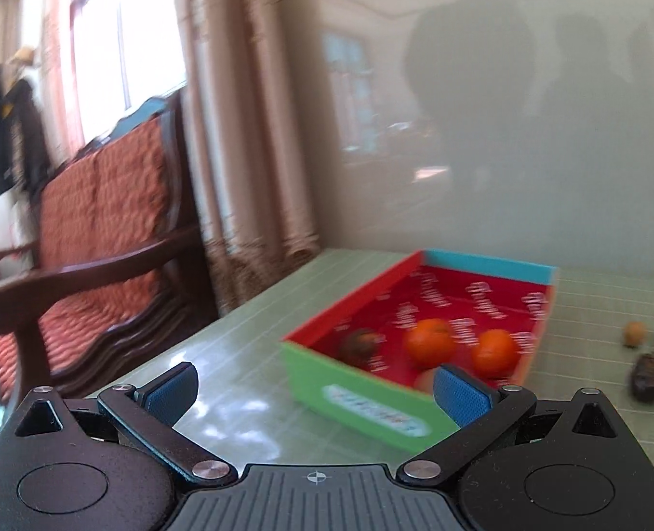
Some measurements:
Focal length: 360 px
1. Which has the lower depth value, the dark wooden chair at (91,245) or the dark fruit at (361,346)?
the dark fruit
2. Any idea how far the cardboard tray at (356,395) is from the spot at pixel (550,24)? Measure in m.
~0.578 metres
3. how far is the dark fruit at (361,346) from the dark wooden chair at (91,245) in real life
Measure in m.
~1.095 metres
